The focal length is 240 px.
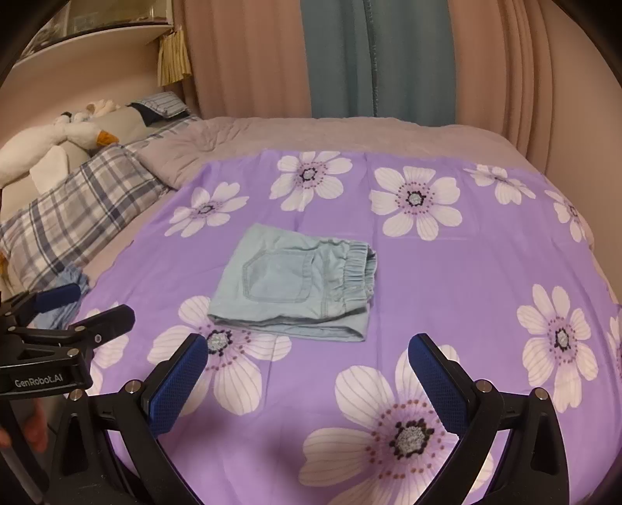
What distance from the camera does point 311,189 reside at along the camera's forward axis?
562mm

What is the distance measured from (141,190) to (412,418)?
38.60 inches

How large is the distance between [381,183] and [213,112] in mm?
1364

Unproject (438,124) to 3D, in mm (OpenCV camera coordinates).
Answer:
(698, -788, 1041)

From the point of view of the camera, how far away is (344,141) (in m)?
0.886

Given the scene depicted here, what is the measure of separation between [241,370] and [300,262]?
0.175 metres

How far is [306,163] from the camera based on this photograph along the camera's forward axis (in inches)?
23.93

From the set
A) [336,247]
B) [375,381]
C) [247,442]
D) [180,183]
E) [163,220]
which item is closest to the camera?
[247,442]

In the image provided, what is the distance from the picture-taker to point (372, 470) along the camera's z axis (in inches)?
6.54

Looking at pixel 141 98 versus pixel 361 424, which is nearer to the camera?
pixel 361 424

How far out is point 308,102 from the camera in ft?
3.817

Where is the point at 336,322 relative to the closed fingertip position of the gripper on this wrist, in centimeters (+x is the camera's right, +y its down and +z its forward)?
(2.9, 3.1, 15.6)

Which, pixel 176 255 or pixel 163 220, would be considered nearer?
pixel 176 255

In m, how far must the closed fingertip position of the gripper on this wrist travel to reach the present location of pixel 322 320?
0.162

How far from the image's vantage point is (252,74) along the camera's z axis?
106.5 centimetres

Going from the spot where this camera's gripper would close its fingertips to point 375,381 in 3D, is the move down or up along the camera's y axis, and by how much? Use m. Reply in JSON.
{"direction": "down", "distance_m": 0.092}

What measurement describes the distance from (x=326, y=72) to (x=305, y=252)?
121.4cm

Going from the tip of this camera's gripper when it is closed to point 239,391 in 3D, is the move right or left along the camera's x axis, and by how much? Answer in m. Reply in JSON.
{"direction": "left", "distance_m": 0.085}

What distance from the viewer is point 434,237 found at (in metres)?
0.414

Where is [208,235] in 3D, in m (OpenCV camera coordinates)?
(-0.236, -0.069, 0.516)

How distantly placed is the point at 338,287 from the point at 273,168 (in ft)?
1.549

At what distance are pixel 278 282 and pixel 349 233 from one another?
0.595ft

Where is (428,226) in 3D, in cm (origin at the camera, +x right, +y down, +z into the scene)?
(23.0, -7.9, 43.5)

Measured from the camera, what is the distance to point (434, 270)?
35.9 centimetres

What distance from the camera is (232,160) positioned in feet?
2.319

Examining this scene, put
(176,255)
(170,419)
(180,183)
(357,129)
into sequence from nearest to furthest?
(170,419), (176,255), (180,183), (357,129)

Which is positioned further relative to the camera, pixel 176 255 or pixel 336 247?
pixel 176 255
